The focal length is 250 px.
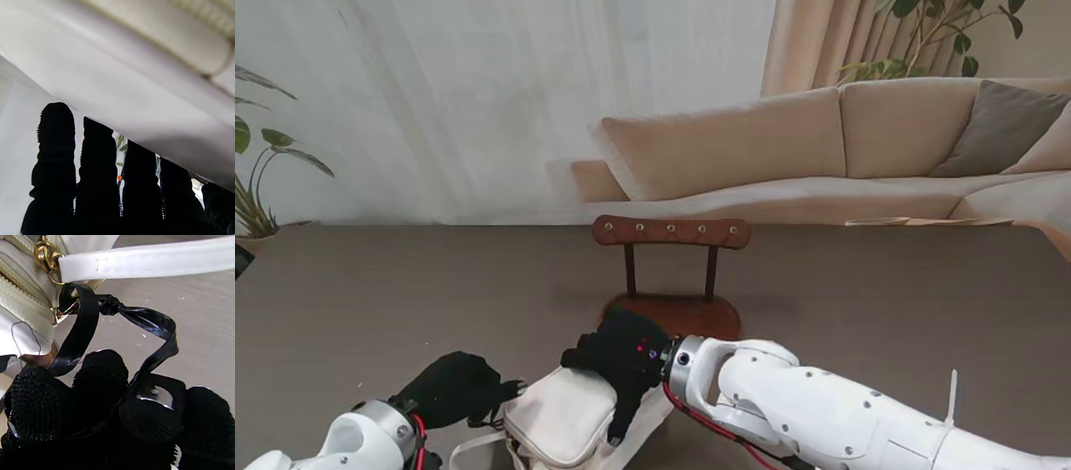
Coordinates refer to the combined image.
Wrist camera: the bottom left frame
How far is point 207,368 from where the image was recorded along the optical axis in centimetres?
23.7

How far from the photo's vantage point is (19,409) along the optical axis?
0.068 m

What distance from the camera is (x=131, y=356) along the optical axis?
274 mm

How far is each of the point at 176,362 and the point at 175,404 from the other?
0.549 feet

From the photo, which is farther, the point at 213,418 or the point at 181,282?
the point at 181,282

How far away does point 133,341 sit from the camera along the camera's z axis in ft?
0.834

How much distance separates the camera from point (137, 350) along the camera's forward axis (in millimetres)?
261

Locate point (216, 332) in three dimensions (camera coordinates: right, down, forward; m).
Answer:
(0.068, -0.014, 0.202)

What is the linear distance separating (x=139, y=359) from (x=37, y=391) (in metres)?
0.207

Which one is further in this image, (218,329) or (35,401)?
(218,329)

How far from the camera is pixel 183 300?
190 millimetres

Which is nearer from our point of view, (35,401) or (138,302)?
(35,401)

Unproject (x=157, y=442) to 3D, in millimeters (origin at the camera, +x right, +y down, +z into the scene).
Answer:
(11, 27, 78)

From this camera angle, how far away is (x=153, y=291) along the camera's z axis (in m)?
0.193

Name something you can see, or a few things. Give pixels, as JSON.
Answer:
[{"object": "gold zip slider", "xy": [46, 253]}]

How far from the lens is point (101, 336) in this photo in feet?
0.878

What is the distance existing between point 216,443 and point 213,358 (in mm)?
150
